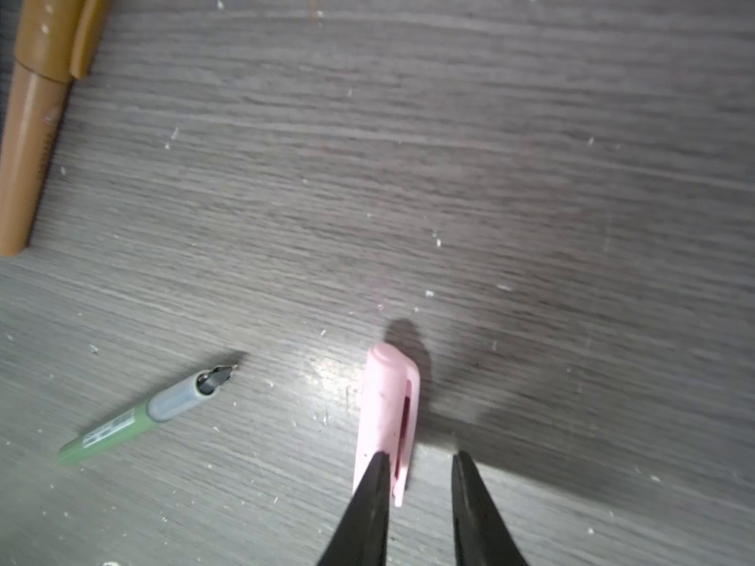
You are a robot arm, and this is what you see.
Would sliding the orange-brown pen located at 61,26 leftward in the image start closing the horizontal gap to the pale pink pen cap located at 391,380?

No

If the arm on the image's left takes whichever of the two is further left, which does it take, the green pen located at 199,386 or the orange-brown pen located at 61,26?

The orange-brown pen

Shifting my gaze from the pale pink pen cap located at 391,380 to the green pen located at 199,386 in this shot, do my eyes move right or left?

Left

